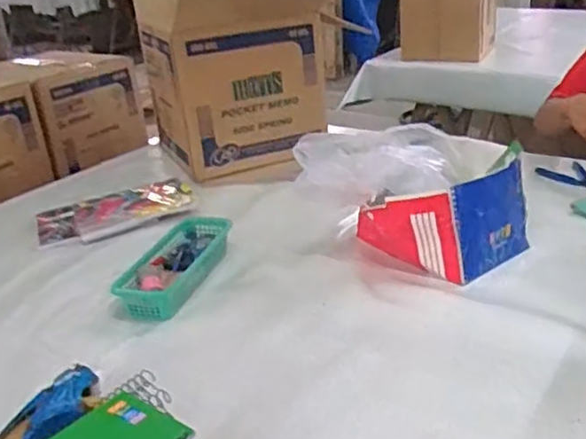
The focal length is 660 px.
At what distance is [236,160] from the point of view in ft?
4.049

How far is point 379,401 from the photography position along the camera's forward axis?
66.8cm

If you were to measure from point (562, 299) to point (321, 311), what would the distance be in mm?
299

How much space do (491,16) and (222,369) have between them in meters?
1.559

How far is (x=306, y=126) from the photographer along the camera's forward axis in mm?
1250

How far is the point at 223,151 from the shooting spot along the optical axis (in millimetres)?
1219

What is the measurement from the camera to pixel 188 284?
2.897 feet

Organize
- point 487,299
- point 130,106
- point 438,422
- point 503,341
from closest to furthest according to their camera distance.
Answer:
point 438,422 → point 503,341 → point 487,299 → point 130,106

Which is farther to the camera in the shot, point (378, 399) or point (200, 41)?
point (200, 41)

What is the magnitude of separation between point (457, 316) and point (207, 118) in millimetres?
602

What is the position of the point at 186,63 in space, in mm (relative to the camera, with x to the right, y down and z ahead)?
(-181, -266, 1137)

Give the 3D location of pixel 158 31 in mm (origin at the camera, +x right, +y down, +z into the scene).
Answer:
(-242, -339, 1206)

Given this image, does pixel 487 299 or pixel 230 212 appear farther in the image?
pixel 230 212

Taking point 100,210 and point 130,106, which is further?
point 130,106

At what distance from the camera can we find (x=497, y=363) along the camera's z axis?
27.82 inches

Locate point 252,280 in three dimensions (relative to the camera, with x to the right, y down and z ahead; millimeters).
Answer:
(-54, 82, 888)

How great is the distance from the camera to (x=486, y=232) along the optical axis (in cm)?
85.7

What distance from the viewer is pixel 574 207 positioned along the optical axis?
3.256 feet

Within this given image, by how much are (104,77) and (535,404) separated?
3.693 feet

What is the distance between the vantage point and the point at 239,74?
1.183 m

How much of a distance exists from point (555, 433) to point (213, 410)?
1.082 ft

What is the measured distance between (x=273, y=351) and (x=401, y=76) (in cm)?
144.9

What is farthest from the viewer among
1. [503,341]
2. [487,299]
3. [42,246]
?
[42,246]
